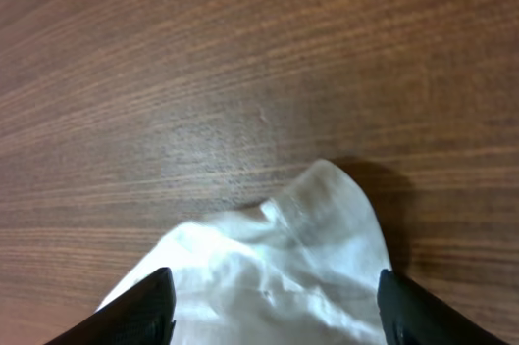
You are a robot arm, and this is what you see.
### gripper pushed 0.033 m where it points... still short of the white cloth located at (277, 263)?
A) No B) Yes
A) No

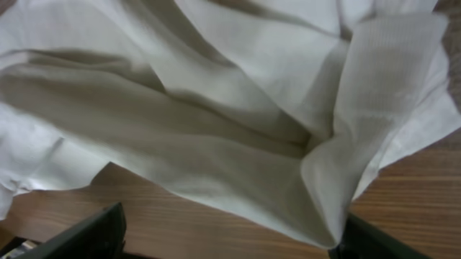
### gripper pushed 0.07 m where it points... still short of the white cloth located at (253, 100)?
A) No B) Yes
A) No

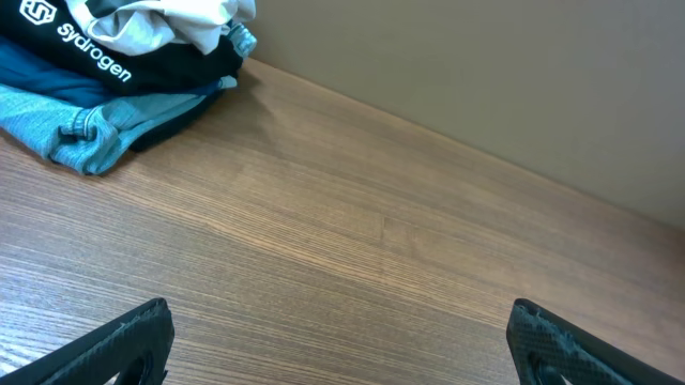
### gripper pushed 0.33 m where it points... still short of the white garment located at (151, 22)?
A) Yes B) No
B) No

